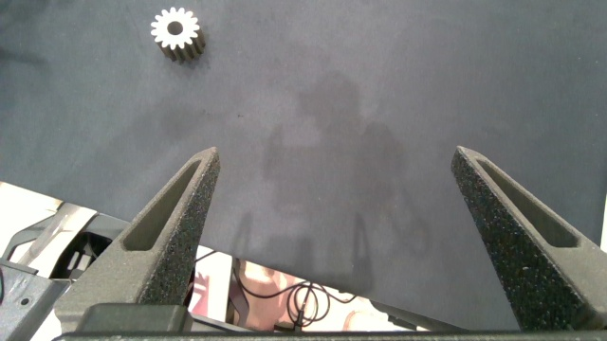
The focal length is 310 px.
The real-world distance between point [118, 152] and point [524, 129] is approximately 15.7 in.
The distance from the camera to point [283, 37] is 12.2 in.
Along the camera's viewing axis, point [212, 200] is 11.0 in out.
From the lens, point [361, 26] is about 12.6 in away.
